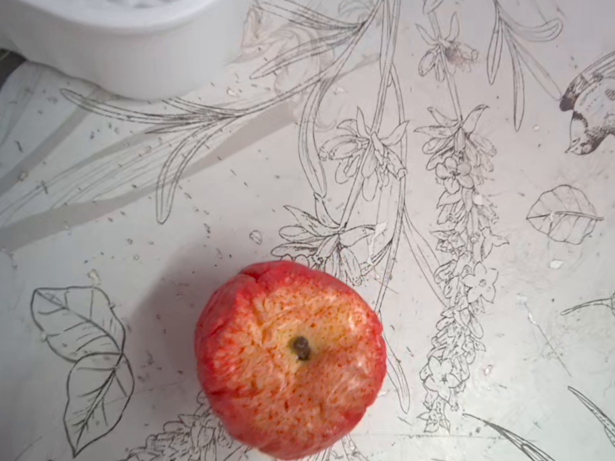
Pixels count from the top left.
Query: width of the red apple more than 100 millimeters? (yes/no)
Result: No
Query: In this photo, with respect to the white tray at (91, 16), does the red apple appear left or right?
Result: Right
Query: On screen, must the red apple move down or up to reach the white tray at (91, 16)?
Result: Up
